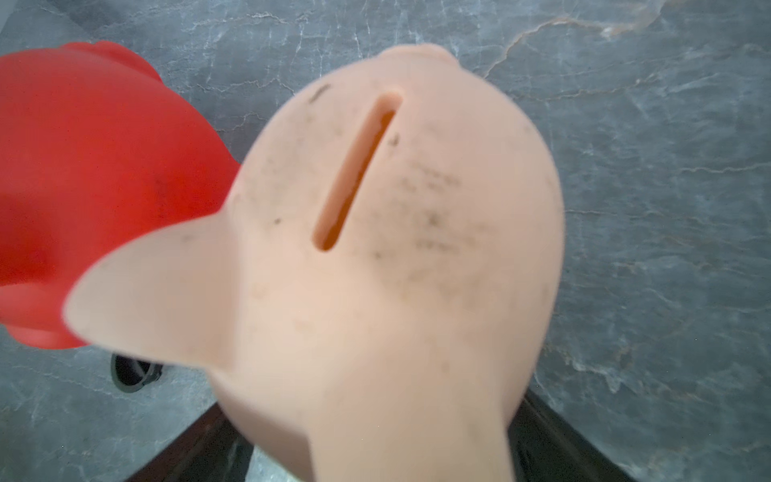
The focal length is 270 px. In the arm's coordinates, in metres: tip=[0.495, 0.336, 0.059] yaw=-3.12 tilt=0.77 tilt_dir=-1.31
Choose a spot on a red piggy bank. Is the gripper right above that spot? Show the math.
Red piggy bank: pixel (83, 166)
Spot straight below the gripper: (406, 374)
Gap right in the picture ≈ -0.098 m
Gap up in the picture ≈ 0.069 m
Picture right, in the arm's axes = (cos(yaw), sin(yaw)) = (cos(-3.12), sin(-3.12)) = (-1.000, -0.022)
Picture up, in the arm's axes = (-sin(yaw), cos(yaw)) = (0.022, -1.000)
Move = gap right * picture right + gap up * picture up = -0.098 * (-1.000, -0.022) + 0.069 * (0.022, -1.000) = (0.100, -0.067) m
Target = tip + move = (0.495, 0.336) + (0.100, -0.067) = (0.595, 0.269) m
Distance to move = sqrt(0.100^2 + (-0.067)^2) = 0.120 m
Lined up (within 0.02 m)? 0.120 >= 0.02, so no
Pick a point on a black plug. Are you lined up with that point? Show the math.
Black plug: pixel (133, 374)
Spot straight below the gripper: (406, 374)
Gap right in the picture ≈ -0.168 m
Gap up in the picture ≈ -0.006 m
Picture right, in the arm's axes = (cos(yaw), sin(yaw)) = (cos(-3.12), sin(-3.12)) = (-1.000, -0.022)
Picture up, in the arm's axes = (-sin(yaw), cos(yaw)) = (0.022, -1.000)
Move = gap right * picture right + gap up * picture up = -0.168 * (-1.000, -0.022) + (-0.006) * (0.022, -1.000) = (0.168, 0.010) m
Target = tip + move = (0.495, 0.336) + (0.168, 0.010) = (0.663, 0.346) m
Distance to move = sqrt(0.168^2 + 0.010^2) = 0.168 m
Lined up (within 0.02 m)? 0.168 >= 0.02, so no
